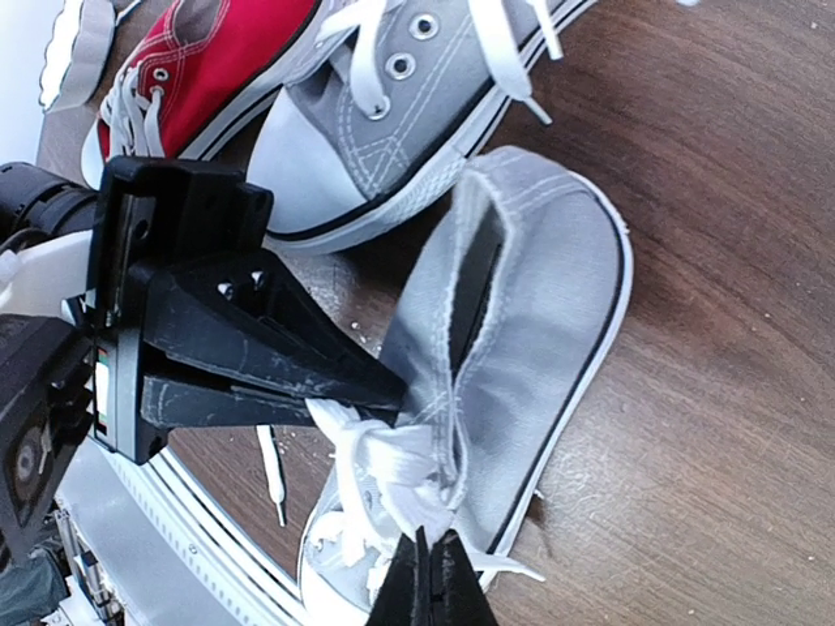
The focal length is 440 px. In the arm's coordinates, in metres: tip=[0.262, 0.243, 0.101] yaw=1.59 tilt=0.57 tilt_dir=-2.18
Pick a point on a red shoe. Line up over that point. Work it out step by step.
Red shoe: pixel (210, 65)
Going straight down, the gripper lands at: (503, 462)
Offset right in the image ≈ -0.142 m
Offset up in the image ≈ 0.172 m
Image right, in the arm's axes = (cos(yaw), sin(yaw)) = (cos(1.59), sin(1.59)) = (-0.019, 1.000)
Image up, in the arm's axes = (-sin(yaw), cos(yaw)) = (-1.000, -0.019)
Move = offset right * image right + offset up * image up = -0.142 * (-0.019, 1.000) + 0.172 * (-1.000, -0.019) = (-0.169, -0.145) m
Goal = tip + move = (0.262, 0.243) + (-0.169, -0.145) = (0.093, 0.098) m
Distance to move = sqrt((-0.169)^2 + (-0.145)^2) = 0.223 m
Lined up already (within 0.02 m)? 0.223 >= 0.02, so no
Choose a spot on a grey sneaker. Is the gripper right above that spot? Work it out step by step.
Grey sneaker: pixel (512, 309)
Going straight down, the gripper lands at: (503, 462)
Offset right in the image ≈ 0.005 m
Offset up in the image ≈ 0.051 m
Image right, in the arm's axes = (cos(yaw), sin(yaw)) = (cos(1.59), sin(1.59)) = (-0.019, 1.000)
Image up, in the arm's axes = (-sin(yaw), cos(yaw)) = (-1.000, -0.019)
Move = offset right * image right + offset up * image up = 0.005 * (-0.019, 1.000) + 0.051 * (-1.000, -0.019) = (-0.051, 0.004) m
Goal = tip + move = (0.262, 0.243) + (-0.051, 0.004) = (0.211, 0.247) m
Distance to move = sqrt((-0.051)^2 + 0.004^2) = 0.051 m
Lined up (within 0.02 m)? 0.051 >= 0.02, so no
